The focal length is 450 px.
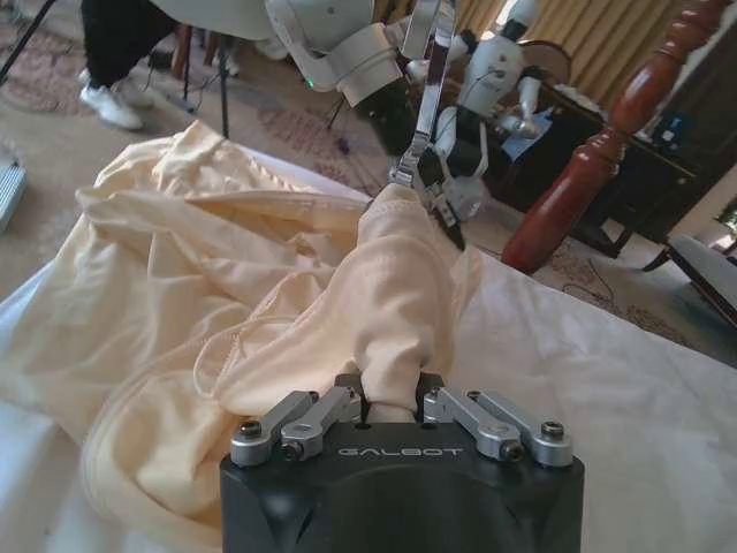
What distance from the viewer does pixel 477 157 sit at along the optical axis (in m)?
2.337

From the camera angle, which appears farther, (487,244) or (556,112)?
(556,112)

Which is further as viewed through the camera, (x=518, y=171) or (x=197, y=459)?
(x=518, y=171)

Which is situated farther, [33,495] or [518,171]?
[518,171]

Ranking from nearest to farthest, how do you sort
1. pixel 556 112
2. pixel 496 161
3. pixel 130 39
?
1. pixel 130 39
2. pixel 556 112
3. pixel 496 161

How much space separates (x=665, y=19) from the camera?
4298mm

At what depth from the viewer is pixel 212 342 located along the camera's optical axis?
14.74 inches

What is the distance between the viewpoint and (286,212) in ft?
1.814

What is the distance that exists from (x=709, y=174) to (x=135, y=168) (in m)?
5.315

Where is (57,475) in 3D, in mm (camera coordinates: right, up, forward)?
(-192, -123, 280)

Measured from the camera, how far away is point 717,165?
4270 millimetres

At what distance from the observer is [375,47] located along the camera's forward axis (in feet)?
1.429

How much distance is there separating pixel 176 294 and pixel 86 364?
0.331ft

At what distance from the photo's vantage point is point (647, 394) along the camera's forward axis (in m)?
0.658

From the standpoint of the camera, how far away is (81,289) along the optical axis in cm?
39.7

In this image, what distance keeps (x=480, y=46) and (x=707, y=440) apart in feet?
7.691

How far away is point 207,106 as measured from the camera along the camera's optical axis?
2.335 m

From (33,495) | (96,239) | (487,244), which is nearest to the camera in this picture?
(33,495)

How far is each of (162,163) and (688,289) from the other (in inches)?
177.21

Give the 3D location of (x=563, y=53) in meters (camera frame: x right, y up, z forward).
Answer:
(1.916, 2.166, 4.290)

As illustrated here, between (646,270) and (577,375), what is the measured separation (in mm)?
3708

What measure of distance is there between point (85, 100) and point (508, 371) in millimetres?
2007

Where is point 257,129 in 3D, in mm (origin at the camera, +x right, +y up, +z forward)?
(-567, 797, 2396)
